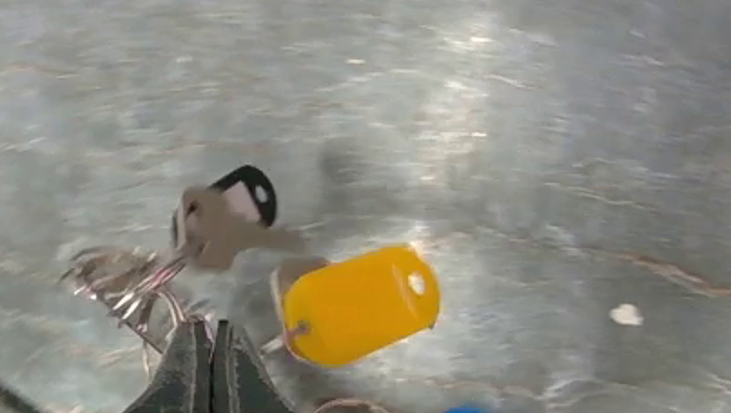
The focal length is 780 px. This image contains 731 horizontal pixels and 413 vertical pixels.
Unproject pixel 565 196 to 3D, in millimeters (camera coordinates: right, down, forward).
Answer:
(56, -3, 240)

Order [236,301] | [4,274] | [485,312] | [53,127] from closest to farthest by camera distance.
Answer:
[485,312] < [236,301] < [53,127] < [4,274]

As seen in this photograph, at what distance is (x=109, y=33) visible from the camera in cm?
30.3

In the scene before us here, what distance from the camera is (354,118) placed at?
0.866 ft

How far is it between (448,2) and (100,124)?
15.0 cm

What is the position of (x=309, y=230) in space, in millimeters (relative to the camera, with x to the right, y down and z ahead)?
(-20, 9, 277)

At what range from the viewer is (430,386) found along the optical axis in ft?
0.873

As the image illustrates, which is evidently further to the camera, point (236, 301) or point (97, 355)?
point (97, 355)

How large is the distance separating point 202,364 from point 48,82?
0.244 m

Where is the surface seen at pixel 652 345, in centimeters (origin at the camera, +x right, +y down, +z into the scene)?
(7.9, 4.0, 23.6)

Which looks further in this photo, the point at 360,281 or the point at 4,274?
the point at 4,274

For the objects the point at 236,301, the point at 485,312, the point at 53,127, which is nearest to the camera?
the point at 485,312

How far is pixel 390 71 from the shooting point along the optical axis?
257 millimetres

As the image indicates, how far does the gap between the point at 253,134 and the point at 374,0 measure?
0.063 meters

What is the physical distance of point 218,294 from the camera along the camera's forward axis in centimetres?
29.3

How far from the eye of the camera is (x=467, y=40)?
246 mm

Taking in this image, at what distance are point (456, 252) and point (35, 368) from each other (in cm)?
21.7

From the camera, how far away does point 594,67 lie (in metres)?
0.233

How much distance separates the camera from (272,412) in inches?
3.87

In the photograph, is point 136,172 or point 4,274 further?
point 4,274

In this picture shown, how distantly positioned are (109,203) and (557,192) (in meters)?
0.177

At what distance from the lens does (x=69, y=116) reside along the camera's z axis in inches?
12.52
